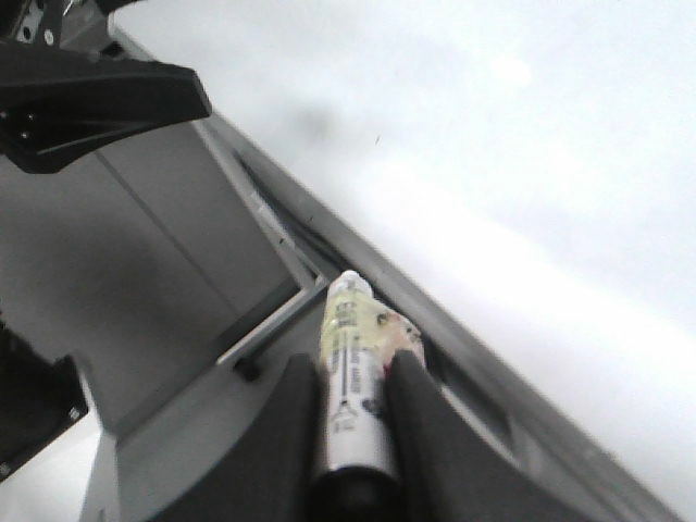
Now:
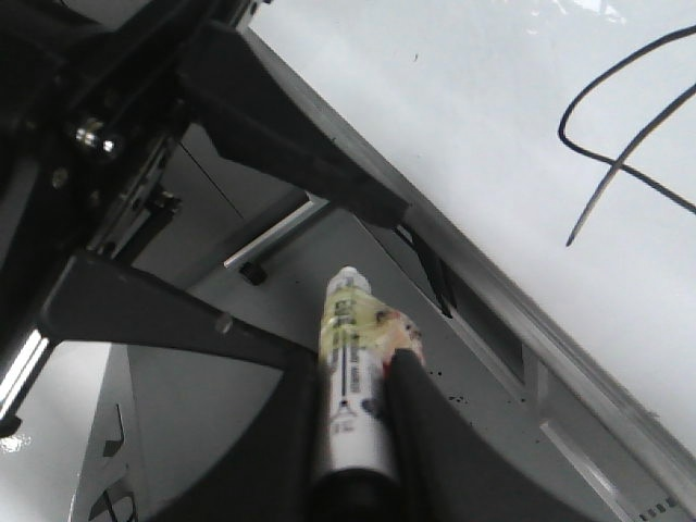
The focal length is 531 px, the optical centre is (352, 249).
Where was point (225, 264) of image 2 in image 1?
[218, 362]
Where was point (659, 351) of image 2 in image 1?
[608, 392]
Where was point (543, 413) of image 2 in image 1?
hidden
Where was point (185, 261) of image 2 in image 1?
[177, 361]
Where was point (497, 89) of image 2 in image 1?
[441, 166]
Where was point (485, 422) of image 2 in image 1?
hidden
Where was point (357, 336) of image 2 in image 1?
moved
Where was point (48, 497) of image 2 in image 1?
out of view
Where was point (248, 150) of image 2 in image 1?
moved
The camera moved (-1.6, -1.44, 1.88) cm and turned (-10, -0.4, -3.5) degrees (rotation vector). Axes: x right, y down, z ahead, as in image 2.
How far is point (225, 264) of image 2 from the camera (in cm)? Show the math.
Same point in image 1: (218, 362)
Lens distortion: small
With the camera's turn undone = (218, 362) rotated by (10, 0.4, 3.5) degrees = (221, 260)
Shift in x = 221 - 225 = -4 px, too small to triangulate
Depth ≈ 147.5 cm
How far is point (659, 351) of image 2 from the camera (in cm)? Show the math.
Same point in image 1: (608, 392)
Lens distortion: small
With the camera's turn undone = (608, 392) rotated by (10, 0.4, 3.5) degrees = (598, 311)
Shift in x = 598 - 659 = -61 px
Pixels from centre = 598 - 352 = 246 px
Depth = (focal length * move right - pixels from centre * move ahead) / shift = (531 * (-1.6) - 246 * 1.88) / (-61) = (-849.6 - 462.48) / (-61) = -1312.08 / (-61) = 21.5 cm
